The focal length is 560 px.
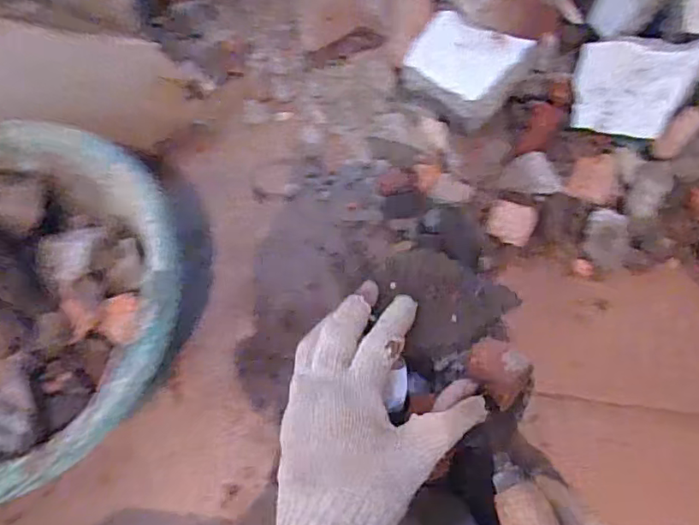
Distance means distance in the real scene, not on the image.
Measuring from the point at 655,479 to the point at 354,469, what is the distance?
320mm

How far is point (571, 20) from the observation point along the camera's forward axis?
51.8 centimetres

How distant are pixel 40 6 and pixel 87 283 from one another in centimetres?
21.1

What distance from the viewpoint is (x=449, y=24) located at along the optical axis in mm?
509

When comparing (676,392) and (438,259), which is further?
(676,392)

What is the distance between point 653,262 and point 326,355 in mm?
352

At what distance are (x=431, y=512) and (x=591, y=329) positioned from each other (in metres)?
0.236

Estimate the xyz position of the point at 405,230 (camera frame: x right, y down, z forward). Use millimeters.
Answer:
(55, -31, 553)

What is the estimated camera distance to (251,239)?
1.893ft

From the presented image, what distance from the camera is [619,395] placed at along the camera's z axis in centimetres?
51.2

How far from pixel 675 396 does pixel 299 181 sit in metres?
0.417

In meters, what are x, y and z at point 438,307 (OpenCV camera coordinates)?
(0.063, 0.032, 0.398)

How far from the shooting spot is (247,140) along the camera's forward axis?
23.87 inches

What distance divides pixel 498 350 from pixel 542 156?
9.37 inches

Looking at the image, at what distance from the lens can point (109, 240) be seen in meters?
0.466

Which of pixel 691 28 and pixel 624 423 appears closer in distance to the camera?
pixel 691 28

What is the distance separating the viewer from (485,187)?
548 mm

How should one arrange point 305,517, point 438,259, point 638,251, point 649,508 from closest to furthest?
1. point 305,517
2. point 438,259
3. point 649,508
4. point 638,251

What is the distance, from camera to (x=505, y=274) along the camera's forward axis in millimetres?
543

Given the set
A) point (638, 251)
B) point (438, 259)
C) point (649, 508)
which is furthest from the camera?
point (638, 251)

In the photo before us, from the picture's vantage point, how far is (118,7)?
0.486 m

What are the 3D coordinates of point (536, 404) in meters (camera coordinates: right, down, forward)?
(0.174, 0.132, 0.512)

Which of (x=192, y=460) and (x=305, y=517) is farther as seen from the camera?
(x=192, y=460)
